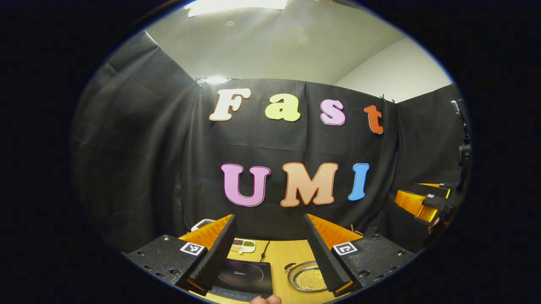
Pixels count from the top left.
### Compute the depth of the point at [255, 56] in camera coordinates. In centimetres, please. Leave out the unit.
171.1

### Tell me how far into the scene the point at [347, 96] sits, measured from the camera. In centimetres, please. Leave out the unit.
84.3

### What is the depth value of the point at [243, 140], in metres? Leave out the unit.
0.809

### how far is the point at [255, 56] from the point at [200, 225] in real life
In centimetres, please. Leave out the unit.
259.7

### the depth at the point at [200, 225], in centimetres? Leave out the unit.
59.8

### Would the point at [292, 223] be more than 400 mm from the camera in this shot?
yes

